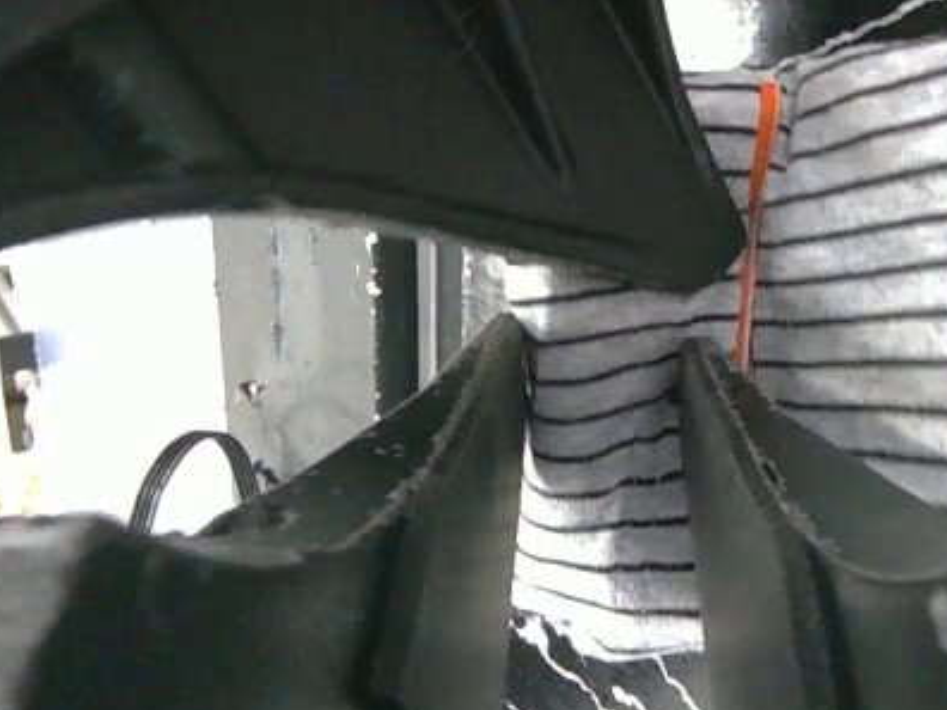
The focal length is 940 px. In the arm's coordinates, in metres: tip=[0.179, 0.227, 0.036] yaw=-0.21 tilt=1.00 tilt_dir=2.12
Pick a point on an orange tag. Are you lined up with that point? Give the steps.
Orange tag: pixel (754, 216)
Going straight down, the gripper lands at: (593, 359)
Error right in the picture ≈ 0.013 m
Error up in the picture ≈ 0.021 m
Picture right, in the arm's axes = (cos(yaw), sin(yaw)) = (cos(-0.21), sin(-0.21)) = (0.978, -0.208)
Picture up, in the arm's axes = (-sin(yaw), cos(yaw)) = (0.208, 0.978)
Move = error right * picture right + error up * picture up = 0.013 * (0.978, -0.208) + 0.021 * (0.208, 0.978) = (0.017, 0.018) m
New position = tip + move = (0.179, 0.227) + (0.017, 0.018) = (0.196, 0.245) m
Distance to move = sqrt(0.017^2 + 0.018^2) = 0.025 m
Lined up (within 0.02 m)? 0.025 >= 0.02, so no
